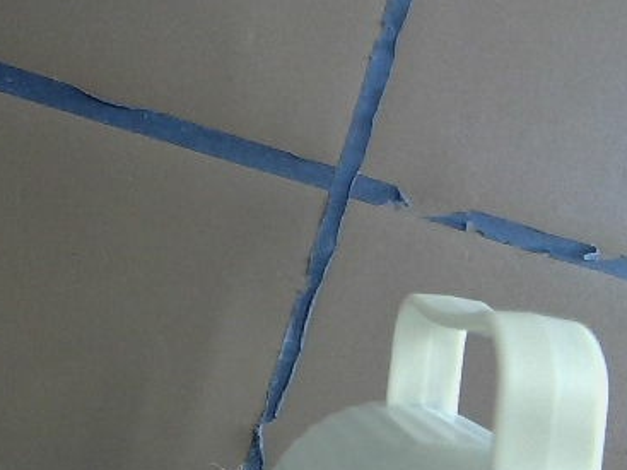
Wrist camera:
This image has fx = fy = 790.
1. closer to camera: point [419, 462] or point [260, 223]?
Point [419, 462]
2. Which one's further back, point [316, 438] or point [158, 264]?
Point [158, 264]
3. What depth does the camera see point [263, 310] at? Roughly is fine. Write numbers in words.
Thirty-two centimetres
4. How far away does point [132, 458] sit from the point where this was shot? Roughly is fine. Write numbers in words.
Thirty-one centimetres
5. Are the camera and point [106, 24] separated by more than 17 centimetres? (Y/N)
Y
